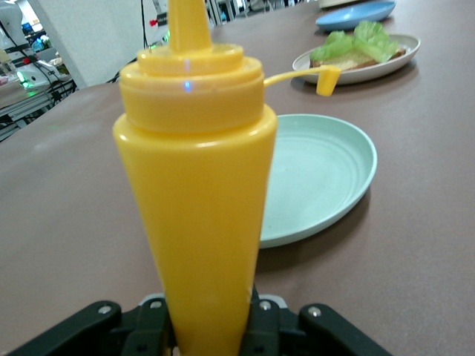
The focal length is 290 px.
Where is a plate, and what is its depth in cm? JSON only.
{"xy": [325, 159], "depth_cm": 28.2}
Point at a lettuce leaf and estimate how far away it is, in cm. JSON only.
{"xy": [369, 40], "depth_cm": 46.2}
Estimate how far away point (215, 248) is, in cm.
8.4
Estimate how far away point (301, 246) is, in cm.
21.0
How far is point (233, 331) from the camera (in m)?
0.109
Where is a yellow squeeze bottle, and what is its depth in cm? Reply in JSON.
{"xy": [195, 147], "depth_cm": 6.6}
